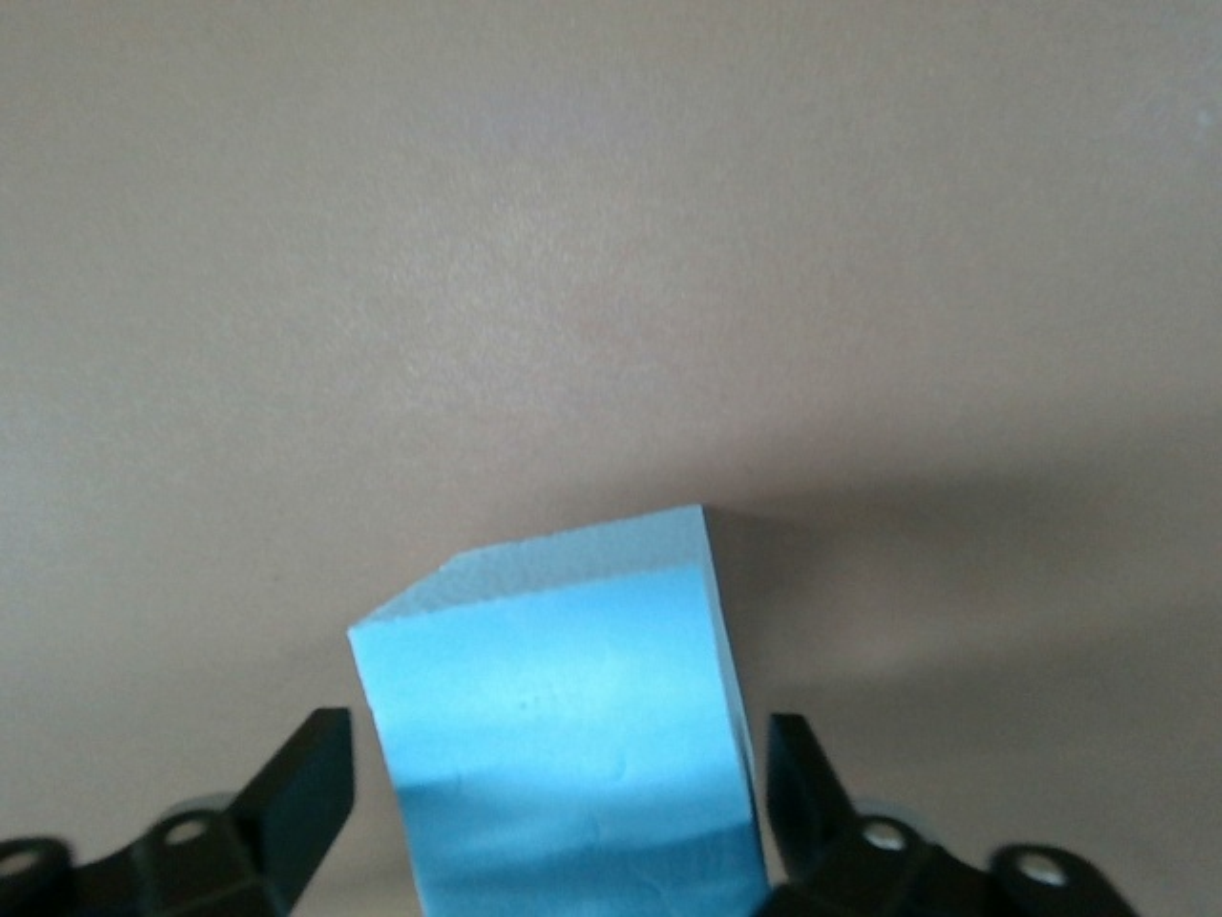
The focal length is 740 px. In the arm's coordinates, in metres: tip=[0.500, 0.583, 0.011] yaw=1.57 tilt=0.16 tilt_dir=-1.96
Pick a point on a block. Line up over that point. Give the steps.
Block: pixel (564, 726)
Where the gripper would land: (567, 730)
Offset right in the image ≈ 0.009 m
Offset up in the image ≈ 0.020 m
Image right, in the arm's axes = (cos(yaw), sin(yaw)) = (cos(1.57), sin(1.57)) = (0.001, 1.000)
Image up, in the arm's axes = (-sin(yaw), cos(yaw)) = (-1.000, 0.001)
Move = offset right · image right + offset up · image up = 0.009 · (0.001, 1.000) + 0.020 · (-1.000, 0.001) = (-0.020, 0.009) m
Target = tip + move = (0.500, 0.583) + (-0.020, 0.009) = (0.480, 0.592) m
Length of the move = √((-0.020)² + 0.009²) = 0.022 m
Lined up already (within 0.02 m)? 0.022 ≥ 0.02, so no
